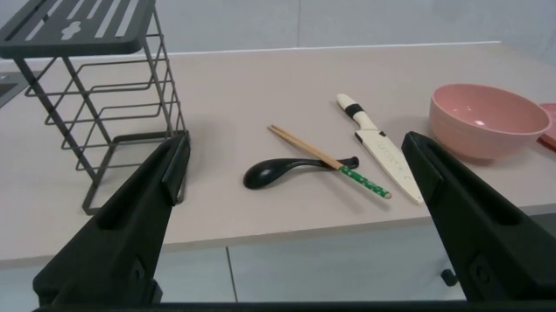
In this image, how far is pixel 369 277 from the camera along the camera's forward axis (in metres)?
0.45

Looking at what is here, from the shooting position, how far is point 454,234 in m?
0.09

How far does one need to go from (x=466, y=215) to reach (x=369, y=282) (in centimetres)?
42.2

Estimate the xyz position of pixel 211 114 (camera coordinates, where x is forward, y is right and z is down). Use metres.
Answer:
(0.525, -0.122, -0.076)

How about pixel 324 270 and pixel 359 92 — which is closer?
pixel 324 270

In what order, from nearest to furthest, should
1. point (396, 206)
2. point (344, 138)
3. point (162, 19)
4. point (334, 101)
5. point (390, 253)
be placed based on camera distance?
point (396, 206), point (390, 253), point (344, 138), point (334, 101), point (162, 19)

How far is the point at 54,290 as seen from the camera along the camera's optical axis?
6.2cm

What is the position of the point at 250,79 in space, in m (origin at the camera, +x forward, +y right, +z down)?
(0.641, -0.061, -0.168)

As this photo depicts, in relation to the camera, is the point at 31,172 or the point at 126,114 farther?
the point at 126,114

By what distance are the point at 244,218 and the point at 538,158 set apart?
1.469 ft

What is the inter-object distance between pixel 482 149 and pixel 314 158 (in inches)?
8.91

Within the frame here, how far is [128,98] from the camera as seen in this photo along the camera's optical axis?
0.57m

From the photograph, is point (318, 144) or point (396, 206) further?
point (318, 144)

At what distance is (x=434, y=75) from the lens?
0.67m

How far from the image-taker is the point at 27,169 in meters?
0.41

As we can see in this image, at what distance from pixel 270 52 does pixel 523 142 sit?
590mm

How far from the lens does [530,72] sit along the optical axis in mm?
701

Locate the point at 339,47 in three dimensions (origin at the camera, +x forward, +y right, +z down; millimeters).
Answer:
(815, 172, -305)

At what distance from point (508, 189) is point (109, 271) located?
46.9 cm

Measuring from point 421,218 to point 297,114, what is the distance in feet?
0.89

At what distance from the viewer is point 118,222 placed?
84 mm

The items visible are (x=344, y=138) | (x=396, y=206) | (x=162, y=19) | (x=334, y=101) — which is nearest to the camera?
(x=396, y=206)

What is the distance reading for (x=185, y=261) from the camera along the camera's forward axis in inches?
14.09
